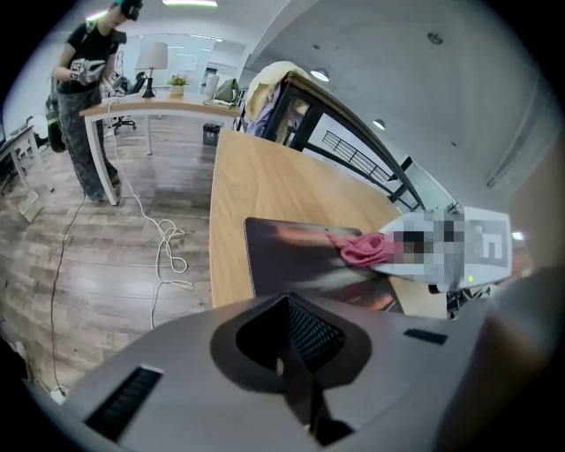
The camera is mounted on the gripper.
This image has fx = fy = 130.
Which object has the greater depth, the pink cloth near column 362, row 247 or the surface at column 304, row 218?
the surface at column 304, row 218
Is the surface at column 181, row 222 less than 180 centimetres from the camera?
yes
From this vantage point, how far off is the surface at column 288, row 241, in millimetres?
153 millimetres
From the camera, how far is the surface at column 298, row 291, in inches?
4.6 inches
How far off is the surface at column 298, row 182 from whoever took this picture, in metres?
0.278 metres
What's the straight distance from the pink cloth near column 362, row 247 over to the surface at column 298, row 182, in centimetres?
18.8 centimetres
